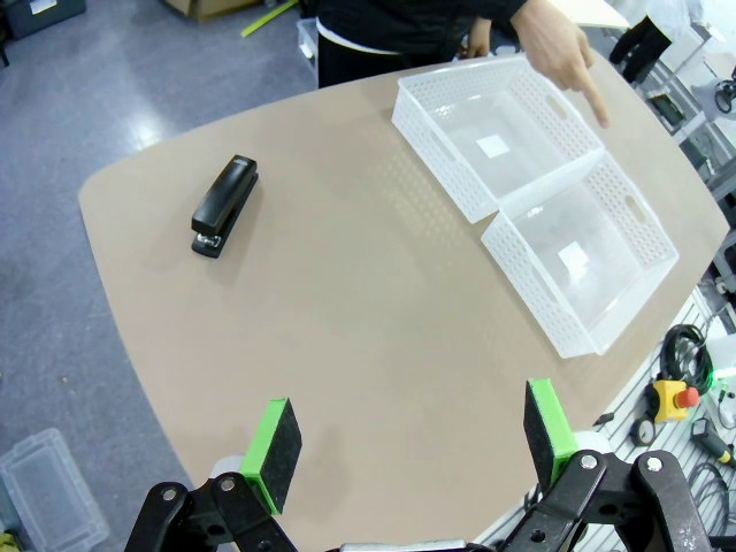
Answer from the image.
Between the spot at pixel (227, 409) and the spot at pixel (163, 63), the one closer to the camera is the spot at pixel (227, 409).
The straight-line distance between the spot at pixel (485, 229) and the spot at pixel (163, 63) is 191 centimeters.
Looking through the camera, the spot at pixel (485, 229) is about 54 centimeters away.
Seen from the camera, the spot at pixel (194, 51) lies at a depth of 174 centimeters.
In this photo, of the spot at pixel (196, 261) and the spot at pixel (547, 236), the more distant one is the spot at pixel (547, 236).
